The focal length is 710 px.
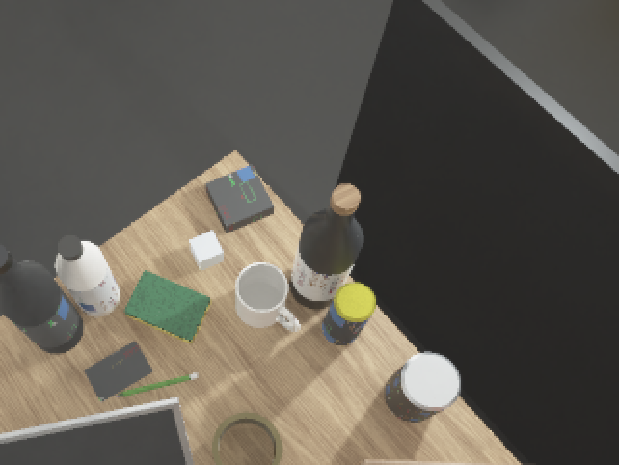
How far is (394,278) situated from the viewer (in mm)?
1808

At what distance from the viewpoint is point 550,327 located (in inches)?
54.38

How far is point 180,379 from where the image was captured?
0.98 meters

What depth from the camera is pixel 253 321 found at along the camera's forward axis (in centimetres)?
99.7

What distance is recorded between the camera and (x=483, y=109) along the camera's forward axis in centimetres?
114.9

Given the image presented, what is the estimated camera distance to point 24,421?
0.94 m

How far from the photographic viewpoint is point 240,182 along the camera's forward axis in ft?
3.54

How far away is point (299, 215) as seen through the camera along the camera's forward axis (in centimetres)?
203.9
